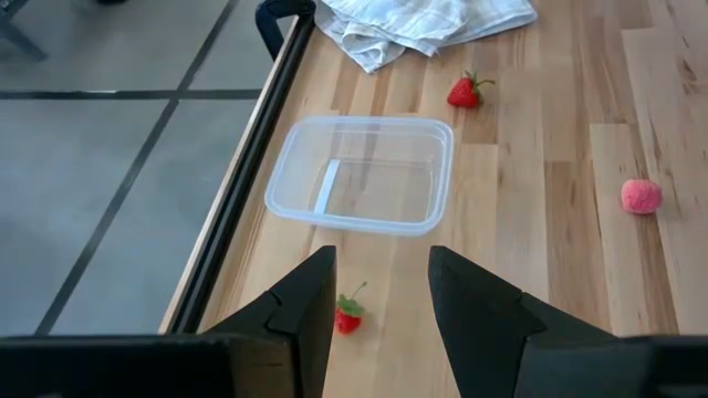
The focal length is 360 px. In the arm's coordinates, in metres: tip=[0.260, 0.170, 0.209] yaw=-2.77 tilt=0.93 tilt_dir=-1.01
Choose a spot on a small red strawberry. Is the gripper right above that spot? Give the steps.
Small red strawberry: at (466, 95)
Spot straight below the gripper: (436, 365)
Error right in the image ≈ 0.068 m
Error up in the image ≈ 0.281 m
Image right, in the arm's axes = (cos(yaw), sin(yaw)) = (cos(-2.77), sin(-2.77)) = (-0.932, -0.363)
Image up, in the arm's axes = (-sin(yaw), cos(yaw)) = (0.363, -0.932)
Move = error right × image right + error up × image up = 0.068 × (-0.932, -0.363) + 0.281 × (0.363, -0.932) = (0.039, -0.287) m
New position = tip + move = (0.260, 0.170) + (0.039, -0.287) = (0.299, -0.117) m
Distance to move = √(0.039² + (-0.287)²) = 0.290 m
Lined up (within 0.02 m)? 0.290 ≥ 0.02, so no
